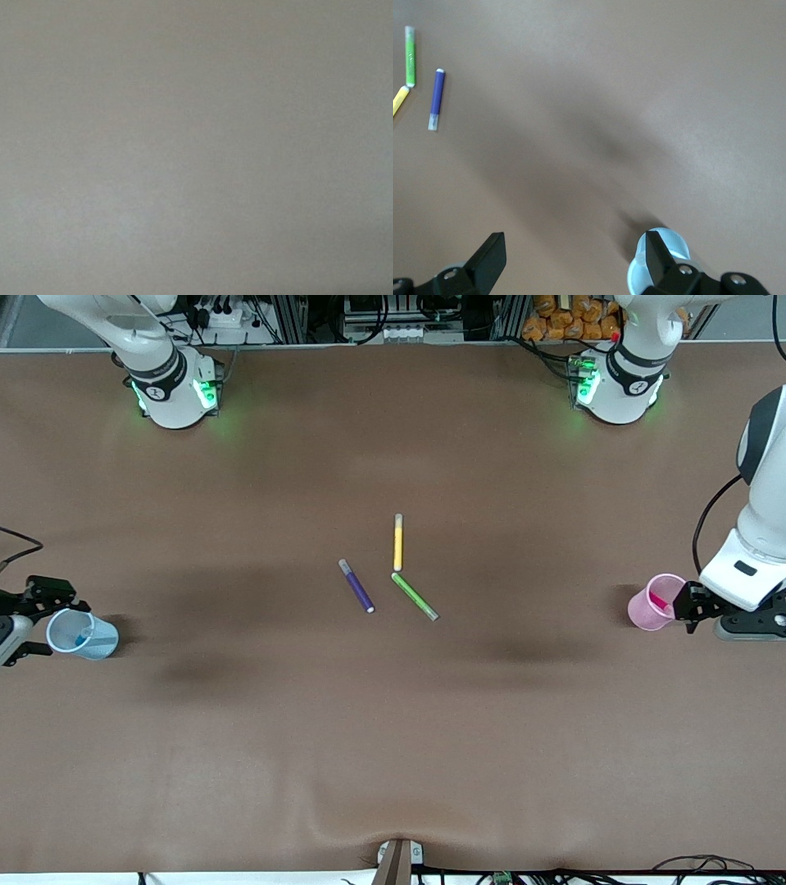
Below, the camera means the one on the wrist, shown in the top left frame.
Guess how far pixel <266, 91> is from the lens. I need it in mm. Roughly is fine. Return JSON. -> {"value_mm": 479}
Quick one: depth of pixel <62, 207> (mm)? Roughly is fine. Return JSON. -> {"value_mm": 489}
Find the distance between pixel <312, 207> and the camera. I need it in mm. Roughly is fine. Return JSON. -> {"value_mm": 453}
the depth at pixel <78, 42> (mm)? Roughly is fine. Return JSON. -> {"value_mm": 519}
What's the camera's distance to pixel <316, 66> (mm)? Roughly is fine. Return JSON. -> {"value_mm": 476}
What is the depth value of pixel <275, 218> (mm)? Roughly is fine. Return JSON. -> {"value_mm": 456}
